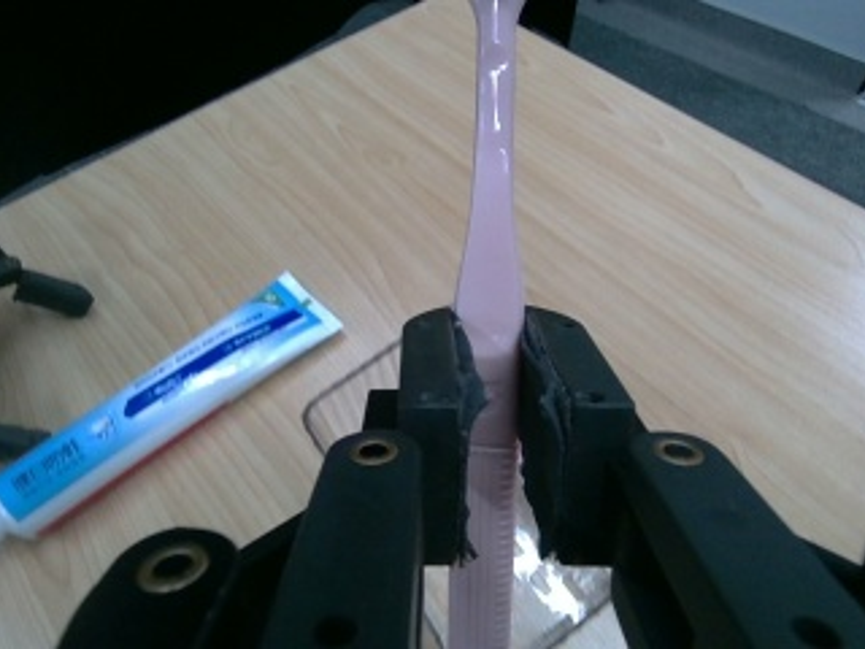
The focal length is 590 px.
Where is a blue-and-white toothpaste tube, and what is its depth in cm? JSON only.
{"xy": [279, 323], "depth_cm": 34.4}
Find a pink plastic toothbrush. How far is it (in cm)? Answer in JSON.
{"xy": [490, 296], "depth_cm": 9.2}
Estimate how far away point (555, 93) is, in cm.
47.4
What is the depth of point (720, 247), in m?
0.374
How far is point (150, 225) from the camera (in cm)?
42.2
